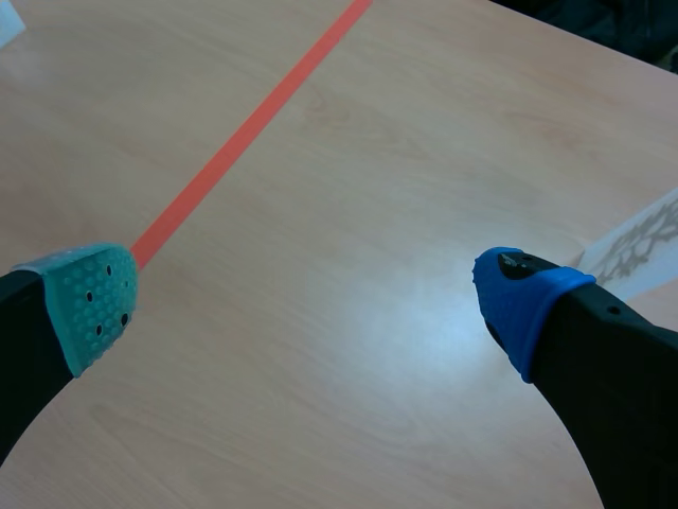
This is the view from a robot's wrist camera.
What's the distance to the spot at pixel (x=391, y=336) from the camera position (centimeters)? 33 centimeters
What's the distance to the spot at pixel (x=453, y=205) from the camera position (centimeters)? 39 centimeters
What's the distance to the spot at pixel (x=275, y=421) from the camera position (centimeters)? 29 centimeters
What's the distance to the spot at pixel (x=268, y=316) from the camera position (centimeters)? 33 centimeters
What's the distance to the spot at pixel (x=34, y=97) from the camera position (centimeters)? 40 centimeters
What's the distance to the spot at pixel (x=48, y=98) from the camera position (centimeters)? 40 centimeters
